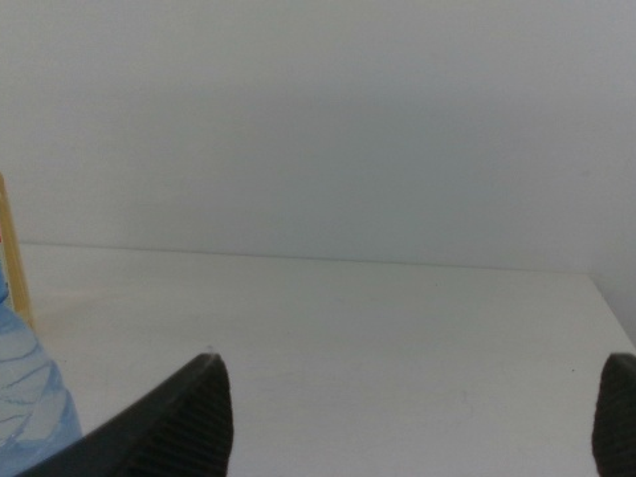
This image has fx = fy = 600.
1. If I wanted my jaws lined up with the bottle seen at (19, 423), how far would I slide sideways (cm)? Reply in plain English.
14.8 cm to the left to line up with the bottle seen at (19, 423).
2. Tell me how much farther the gripper must advance to line up with the bottle seen at (19, 423). Use cm. Tell me briefly.
Approx. 9.3 cm.
3. Compute the up-down displacement of the bottle seen at (19, 423) from the gripper's pointing axis in the gripper's frame. Use cm. Tell me briefly.
You need 7.8 cm down.
